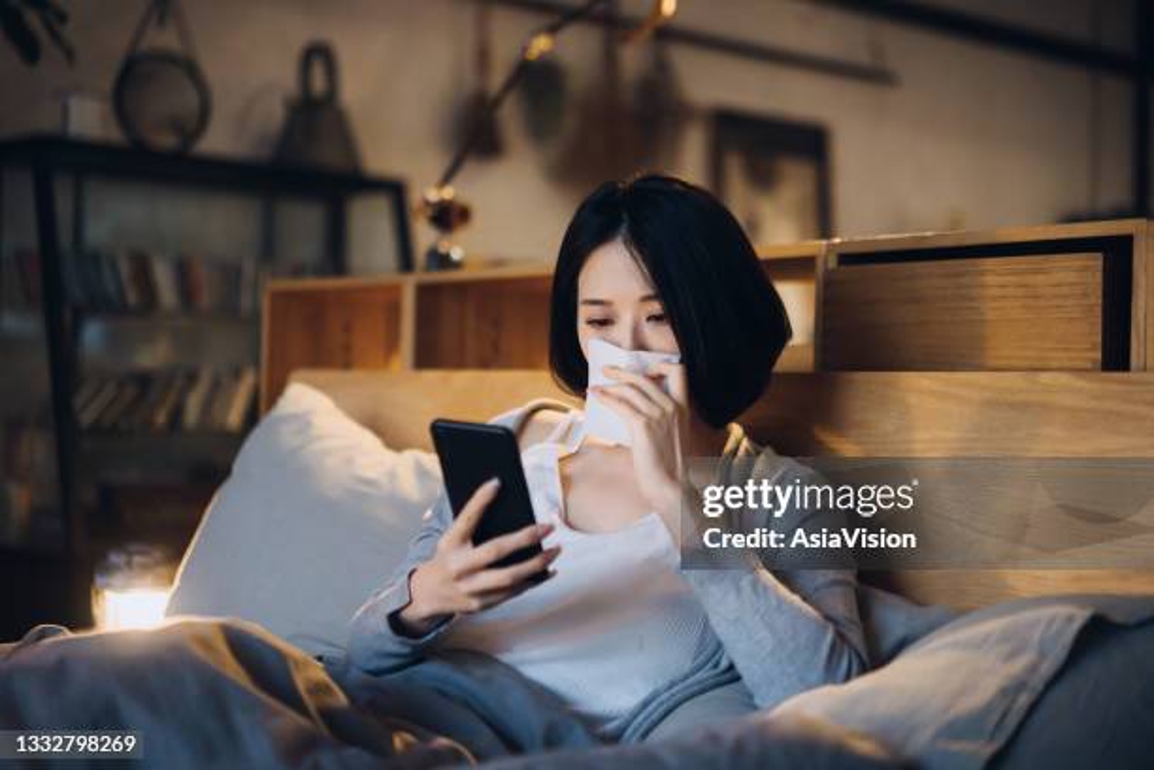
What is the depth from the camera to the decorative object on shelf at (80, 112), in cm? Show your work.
Edges: (83, 92), (83, 138)
Actual size across the view ~ 12.0 cm
Size in pixels = 138 - 92 = 46 px
Focal length ~ 1340 px
Depth = focal length * actual size / size in pixels = 1340 * 12.0 / 46 = 349.6 cm
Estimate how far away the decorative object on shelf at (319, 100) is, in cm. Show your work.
Edges: (318, 39), (318, 166)
Actual size across the view ~ 37.3 cm
Size in pixels = 166 - 39 = 127 px
Depth = focal length * actual size / size in pixels = 1340 * 37.3 / 127 = 393.6 cm
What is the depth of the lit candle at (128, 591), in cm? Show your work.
Edges: (133, 542), (133, 627)
Actual size across the view ~ 12.8 cm
Size in pixels = 627 - 542 = 85 px
Depth = focal length * actual size / size in pixels = 1340 * 12.8 / 85 = 201.8 cm
